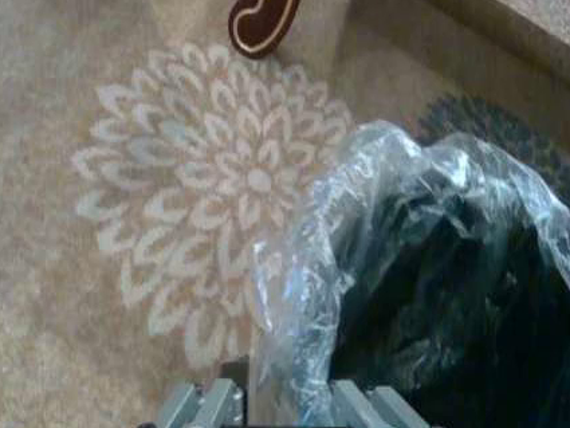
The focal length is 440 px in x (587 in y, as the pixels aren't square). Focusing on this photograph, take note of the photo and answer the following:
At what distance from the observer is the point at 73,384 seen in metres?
0.380

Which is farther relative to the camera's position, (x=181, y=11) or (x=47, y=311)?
(x=181, y=11)

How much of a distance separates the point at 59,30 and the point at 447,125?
25.14 inches

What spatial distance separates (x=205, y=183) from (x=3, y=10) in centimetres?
33.6

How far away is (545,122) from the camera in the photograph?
0.924 metres

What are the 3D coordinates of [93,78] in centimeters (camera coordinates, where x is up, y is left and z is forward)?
(13.6, 25.6, 56.7)

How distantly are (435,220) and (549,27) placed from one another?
119.7 centimetres

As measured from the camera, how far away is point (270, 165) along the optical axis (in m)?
0.600

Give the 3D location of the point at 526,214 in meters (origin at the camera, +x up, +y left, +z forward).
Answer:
(0.000, -0.120, 0.225)

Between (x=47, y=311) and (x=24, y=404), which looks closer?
(x=24, y=404)

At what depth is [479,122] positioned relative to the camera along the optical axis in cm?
83.9

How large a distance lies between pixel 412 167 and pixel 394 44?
71.0 cm

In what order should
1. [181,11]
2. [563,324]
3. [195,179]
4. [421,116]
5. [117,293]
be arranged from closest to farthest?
1. [563,324]
2. [117,293]
3. [195,179]
4. [181,11]
5. [421,116]

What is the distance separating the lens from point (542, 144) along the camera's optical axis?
0.875 m

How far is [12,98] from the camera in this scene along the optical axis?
0.507 meters

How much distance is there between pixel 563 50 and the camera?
1.143 meters

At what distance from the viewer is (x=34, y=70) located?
53.9cm
